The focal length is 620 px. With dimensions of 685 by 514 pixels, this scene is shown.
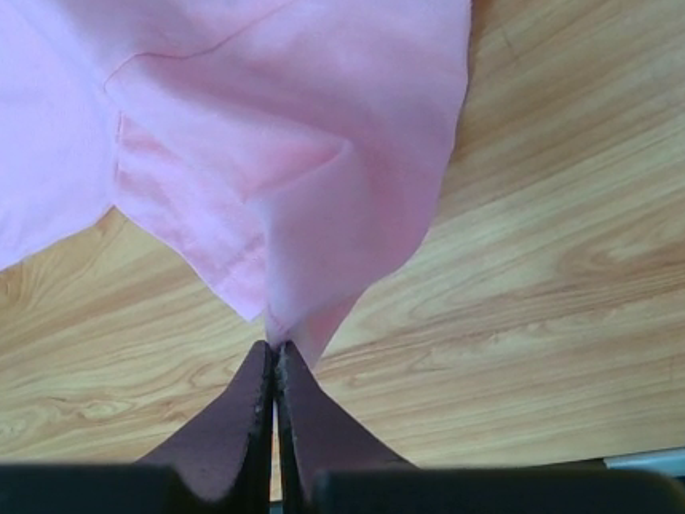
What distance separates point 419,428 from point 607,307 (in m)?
0.090

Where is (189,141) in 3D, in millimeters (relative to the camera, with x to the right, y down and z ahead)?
(-52, -39, 207)

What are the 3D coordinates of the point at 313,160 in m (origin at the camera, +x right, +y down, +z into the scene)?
(-0.009, -0.031, 0.198)

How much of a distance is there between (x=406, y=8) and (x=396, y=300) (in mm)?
102

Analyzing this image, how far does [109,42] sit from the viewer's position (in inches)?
8.10

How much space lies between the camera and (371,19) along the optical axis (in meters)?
0.190

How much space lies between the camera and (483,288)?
0.727 feet

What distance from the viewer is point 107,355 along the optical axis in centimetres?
30.7

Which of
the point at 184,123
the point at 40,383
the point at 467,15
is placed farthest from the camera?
the point at 40,383

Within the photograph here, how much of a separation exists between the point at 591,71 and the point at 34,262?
0.260 m

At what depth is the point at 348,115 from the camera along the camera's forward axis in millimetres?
202

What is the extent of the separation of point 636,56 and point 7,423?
0.385 metres

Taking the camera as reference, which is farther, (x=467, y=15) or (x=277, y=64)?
(x=277, y=64)

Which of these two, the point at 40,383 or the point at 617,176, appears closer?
the point at 617,176

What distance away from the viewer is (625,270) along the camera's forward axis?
0.665ft

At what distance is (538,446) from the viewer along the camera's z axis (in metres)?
0.240

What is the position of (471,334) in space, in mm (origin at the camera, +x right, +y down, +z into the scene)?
(47, 28, 230)

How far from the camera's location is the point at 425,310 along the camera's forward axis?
0.763 ft

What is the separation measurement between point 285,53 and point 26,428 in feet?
0.971

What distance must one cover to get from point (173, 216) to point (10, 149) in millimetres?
92

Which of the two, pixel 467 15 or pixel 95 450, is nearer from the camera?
pixel 467 15

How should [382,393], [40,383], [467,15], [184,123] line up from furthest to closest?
1. [40,383]
2. [382,393]
3. [184,123]
4. [467,15]

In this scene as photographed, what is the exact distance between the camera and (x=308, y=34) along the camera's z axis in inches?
7.82
